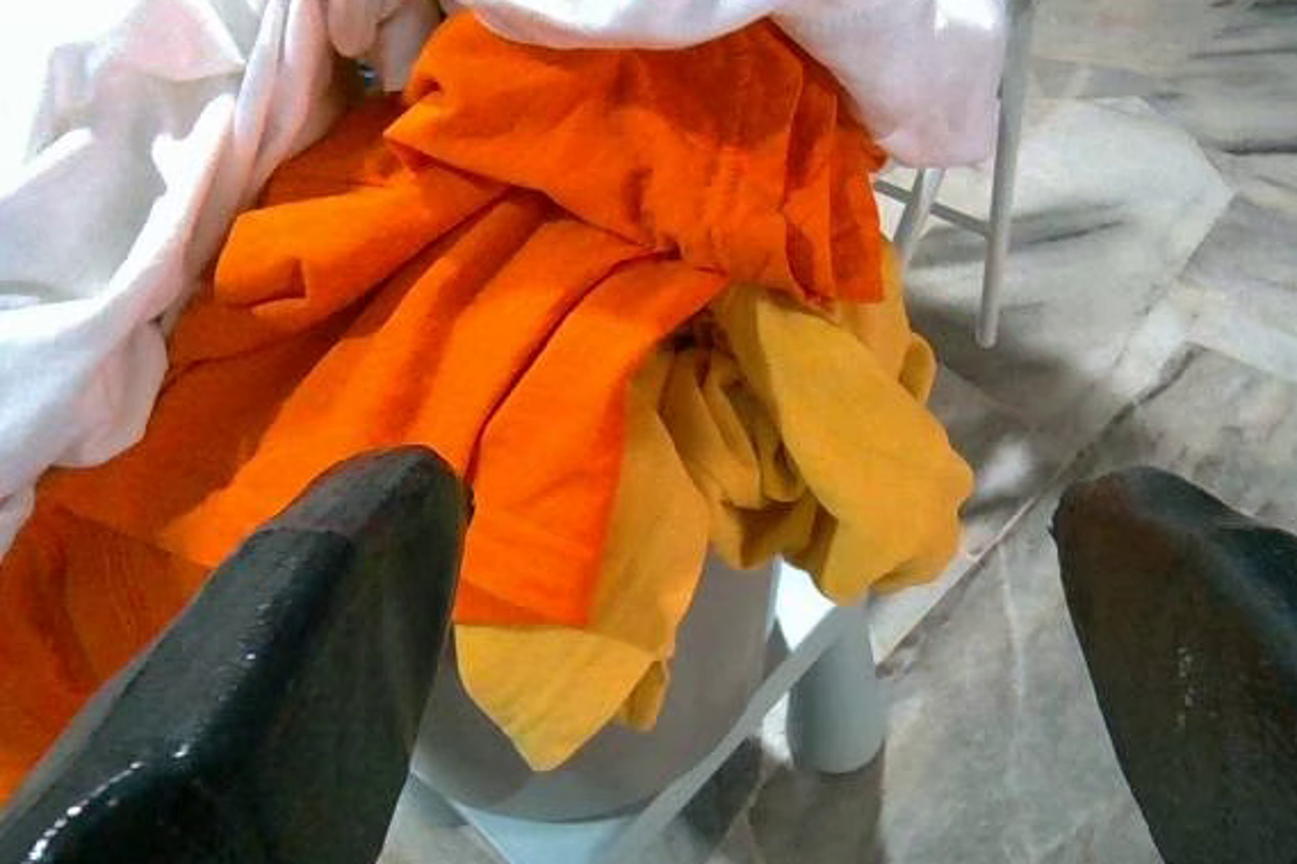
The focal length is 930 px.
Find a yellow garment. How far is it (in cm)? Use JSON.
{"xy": [792, 441], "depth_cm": 25.6}
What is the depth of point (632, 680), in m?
0.244
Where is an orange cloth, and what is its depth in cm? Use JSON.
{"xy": [459, 286], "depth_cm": 24.7}
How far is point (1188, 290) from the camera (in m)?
1.198
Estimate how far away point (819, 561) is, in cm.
28.3
